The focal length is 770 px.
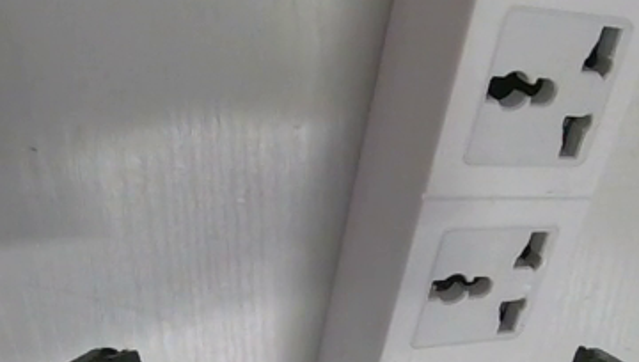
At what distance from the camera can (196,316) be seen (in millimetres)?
200

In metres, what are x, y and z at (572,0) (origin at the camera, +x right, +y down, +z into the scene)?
(0.051, -0.036, 0.160)

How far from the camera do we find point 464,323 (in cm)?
19.2

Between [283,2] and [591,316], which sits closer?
[283,2]

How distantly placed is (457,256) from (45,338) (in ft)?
0.328

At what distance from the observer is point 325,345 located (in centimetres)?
21.5

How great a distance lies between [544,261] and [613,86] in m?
0.046

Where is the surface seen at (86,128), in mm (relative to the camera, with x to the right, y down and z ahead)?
(-49, -11, 169)

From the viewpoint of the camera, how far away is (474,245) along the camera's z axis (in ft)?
0.593

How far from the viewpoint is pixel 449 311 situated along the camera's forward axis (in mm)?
188

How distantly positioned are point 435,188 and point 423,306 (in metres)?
0.032

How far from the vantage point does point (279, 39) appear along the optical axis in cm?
17.5

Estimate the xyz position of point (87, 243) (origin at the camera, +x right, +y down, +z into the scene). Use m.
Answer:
(-0.053, 0.014, 0.181)

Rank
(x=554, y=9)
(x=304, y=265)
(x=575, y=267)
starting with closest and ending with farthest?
1. (x=554, y=9)
2. (x=304, y=265)
3. (x=575, y=267)

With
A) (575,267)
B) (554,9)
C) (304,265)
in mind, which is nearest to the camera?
(554,9)

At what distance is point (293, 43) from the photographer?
0.177m

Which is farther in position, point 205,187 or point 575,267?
point 575,267

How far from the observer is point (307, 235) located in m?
0.201

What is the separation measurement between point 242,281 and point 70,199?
1.89 inches

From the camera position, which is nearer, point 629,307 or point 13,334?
point 13,334

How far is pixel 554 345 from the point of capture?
0.257 m

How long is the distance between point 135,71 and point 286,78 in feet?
0.109

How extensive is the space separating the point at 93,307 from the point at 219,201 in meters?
0.040
